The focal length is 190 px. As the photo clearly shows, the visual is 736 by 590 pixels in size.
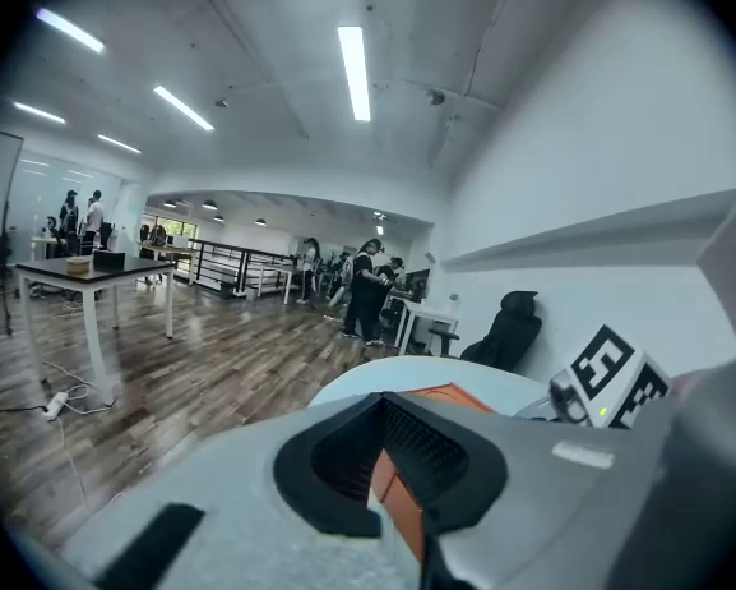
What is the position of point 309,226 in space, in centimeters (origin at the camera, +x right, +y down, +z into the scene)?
(-154.9, -180.9, 485.4)

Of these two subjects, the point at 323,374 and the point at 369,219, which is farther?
the point at 369,219

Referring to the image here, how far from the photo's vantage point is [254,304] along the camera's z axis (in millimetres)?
3370

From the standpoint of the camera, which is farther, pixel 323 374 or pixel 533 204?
pixel 323 374

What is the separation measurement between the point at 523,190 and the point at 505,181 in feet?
1.148

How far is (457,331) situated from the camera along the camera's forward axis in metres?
2.074

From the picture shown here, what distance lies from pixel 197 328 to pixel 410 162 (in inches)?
161.35

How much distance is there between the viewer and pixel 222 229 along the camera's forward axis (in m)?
4.744

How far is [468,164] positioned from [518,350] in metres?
2.704

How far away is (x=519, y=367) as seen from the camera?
3.200ft

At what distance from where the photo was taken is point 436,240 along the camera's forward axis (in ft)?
10.183

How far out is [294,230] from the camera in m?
4.844

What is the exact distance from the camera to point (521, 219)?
1.050 m

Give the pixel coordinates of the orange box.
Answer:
[401,501]

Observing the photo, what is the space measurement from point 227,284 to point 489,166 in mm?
4473

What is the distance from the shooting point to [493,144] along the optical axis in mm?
1558

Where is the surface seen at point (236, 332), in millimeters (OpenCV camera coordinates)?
(-1631, 456, 2109)
